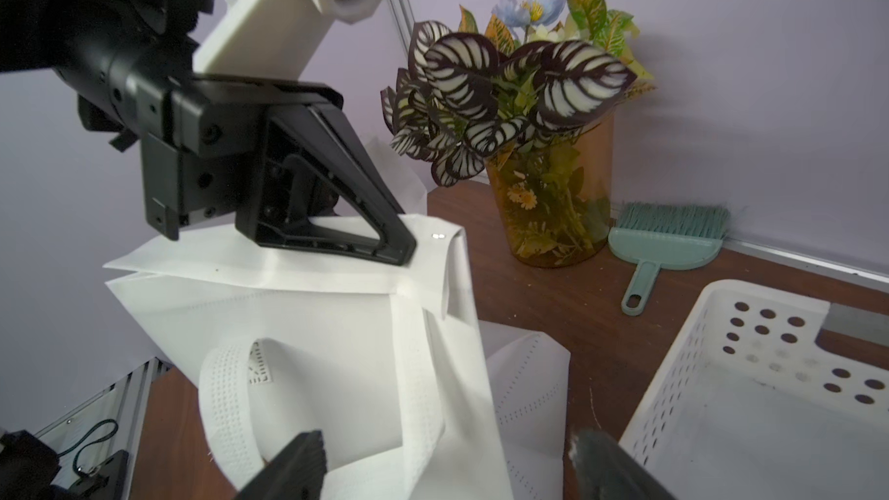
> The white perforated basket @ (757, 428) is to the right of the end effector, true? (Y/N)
Y
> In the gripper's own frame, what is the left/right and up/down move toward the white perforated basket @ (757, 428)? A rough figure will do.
Move the gripper 24 centimeters right and 12 centimeters down.
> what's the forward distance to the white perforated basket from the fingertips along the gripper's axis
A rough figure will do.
11 centimeters in the pointing direction.
